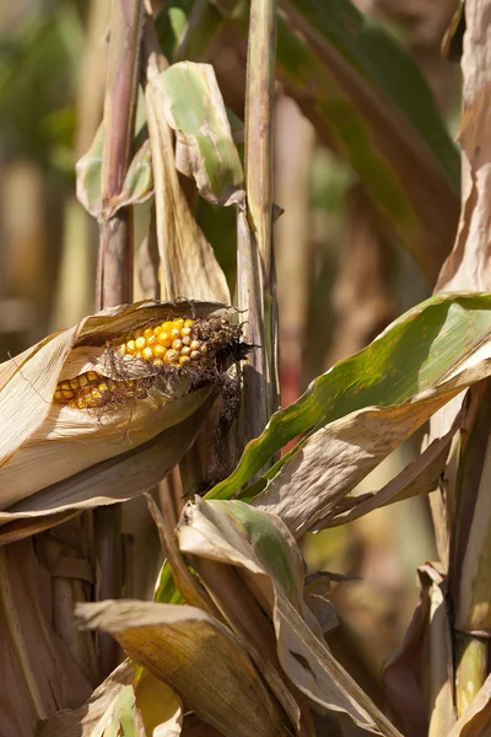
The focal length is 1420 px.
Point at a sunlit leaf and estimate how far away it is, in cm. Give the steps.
Position in the image: (204, 129)
Edges: (181, 63), (228, 203)
Apparent size = sqrt((228 - 181)^2 + (203 - 63)^2) = 148 px
Actual size ≈ 8.4 cm
Distance = focal length * actual size / apparent size = 1420 * 8.4 / 148 = 80.6 cm
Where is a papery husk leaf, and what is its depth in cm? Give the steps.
Position in the image: (176, 211)
Edges: (151, 54), (198, 297)
Apparent size = sqrt((198 - 151)^2 + (297 - 54)^2) = 248 px
Actual size ≈ 14.2 cm
Distance = focal length * actual size / apparent size = 1420 * 14.2 / 248 = 81.3 cm
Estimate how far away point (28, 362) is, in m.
0.738
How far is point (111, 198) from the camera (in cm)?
82.2
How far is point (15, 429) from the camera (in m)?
0.731
